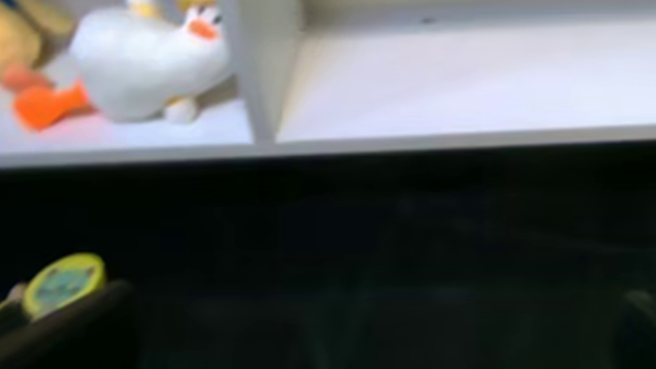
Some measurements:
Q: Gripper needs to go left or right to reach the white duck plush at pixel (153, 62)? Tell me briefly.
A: Easy: left.
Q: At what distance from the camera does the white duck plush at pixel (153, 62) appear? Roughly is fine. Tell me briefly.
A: 32 centimeters, roughly.
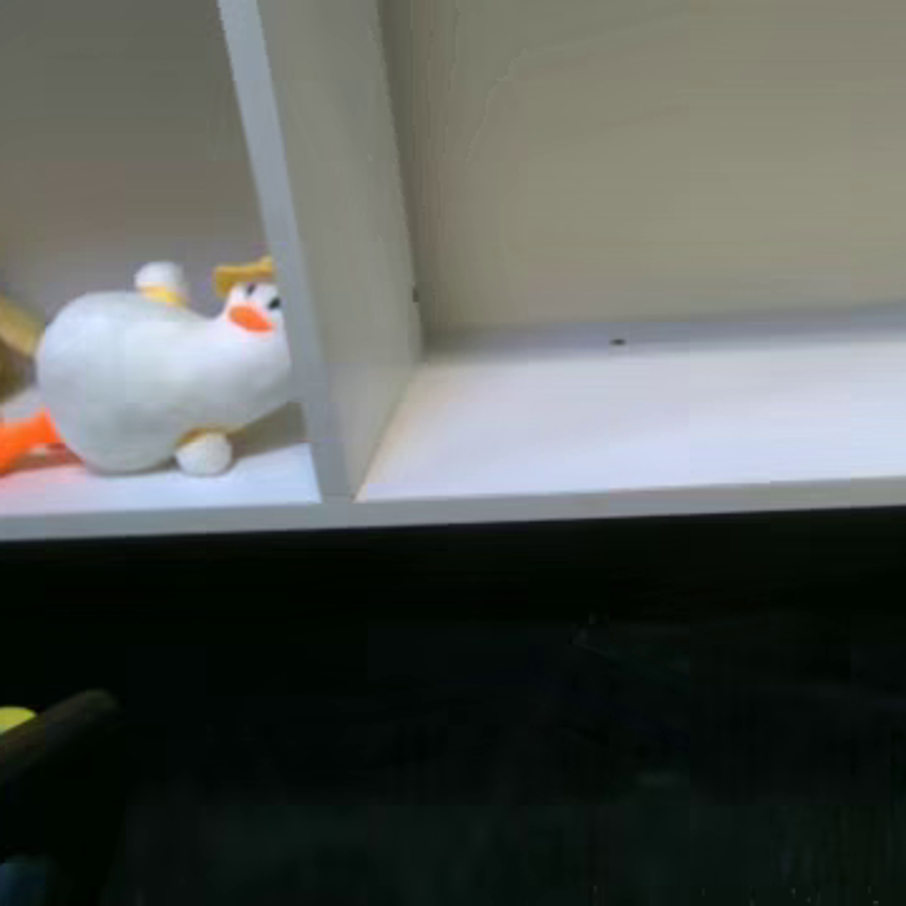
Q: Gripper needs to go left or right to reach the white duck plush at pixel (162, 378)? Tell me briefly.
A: Easy: left.
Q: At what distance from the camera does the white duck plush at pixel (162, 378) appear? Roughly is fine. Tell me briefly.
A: 33 centimeters, roughly.
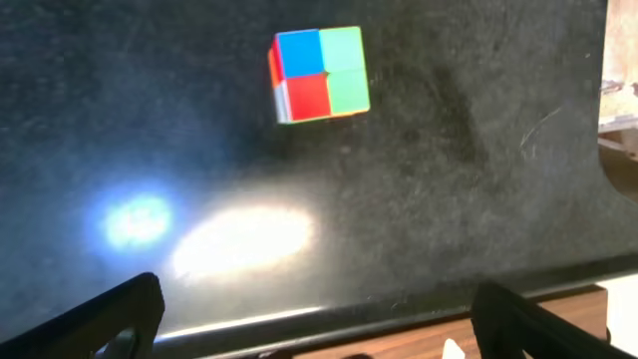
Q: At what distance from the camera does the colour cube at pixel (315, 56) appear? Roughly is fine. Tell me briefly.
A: 18 centimeters, roughly.
